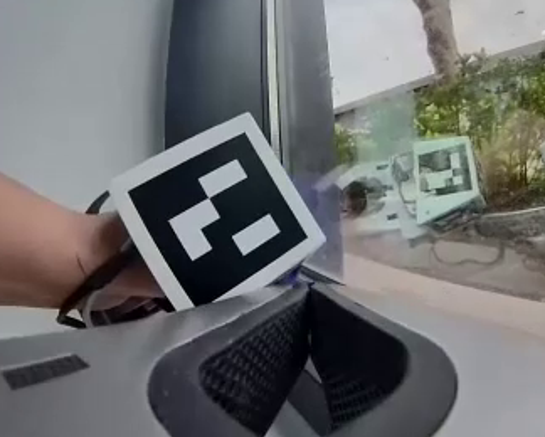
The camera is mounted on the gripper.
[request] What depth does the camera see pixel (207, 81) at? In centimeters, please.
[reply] Its depth is about 25.7 cm.
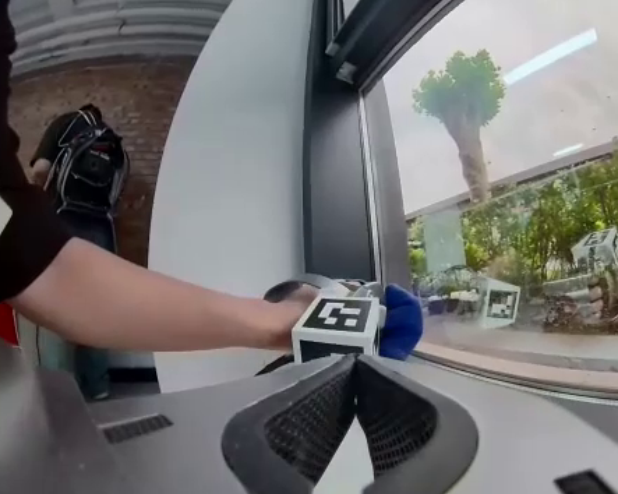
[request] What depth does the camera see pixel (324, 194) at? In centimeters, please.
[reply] Its depth is about 36.5 cm.
